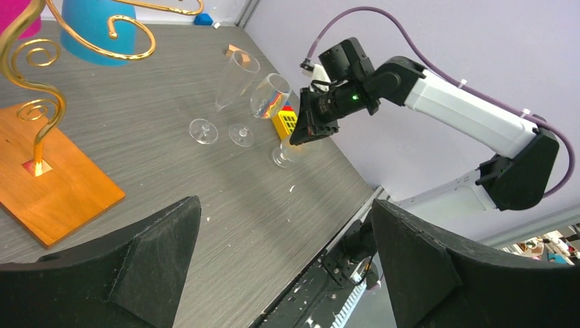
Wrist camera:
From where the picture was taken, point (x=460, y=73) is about 71.8cm away.
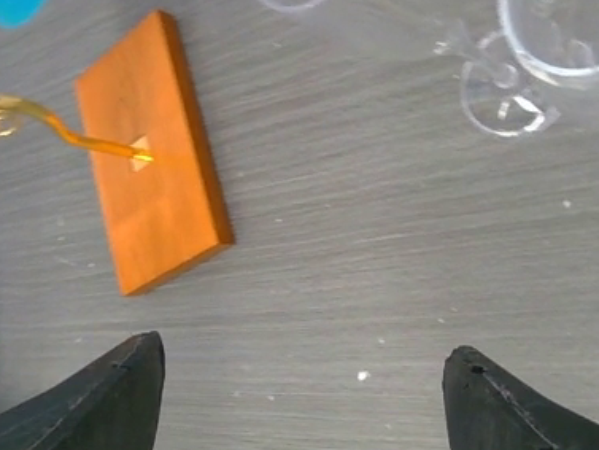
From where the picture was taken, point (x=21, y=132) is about 73.3cm away.
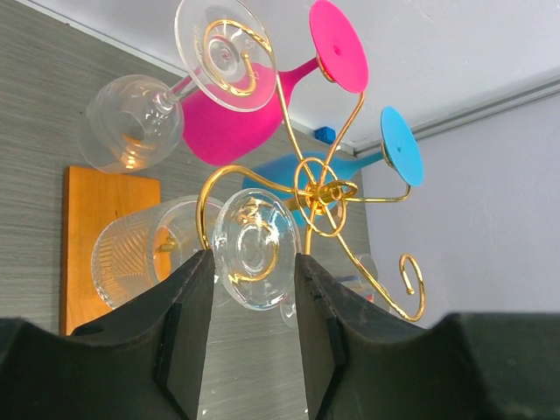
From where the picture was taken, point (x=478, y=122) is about 86.6cm away.
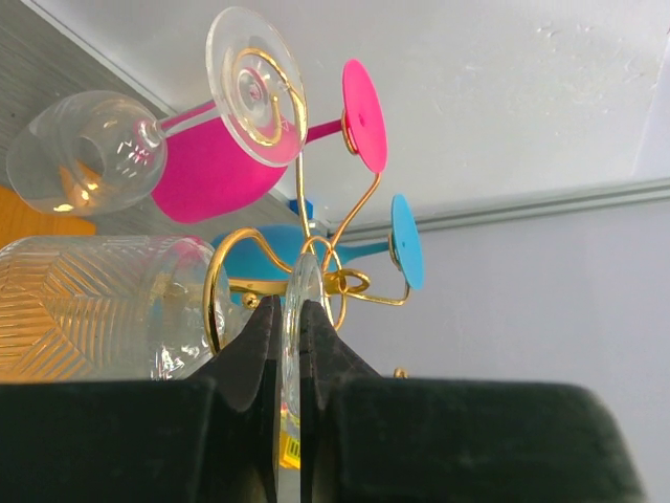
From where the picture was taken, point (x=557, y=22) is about 50.3cm away.
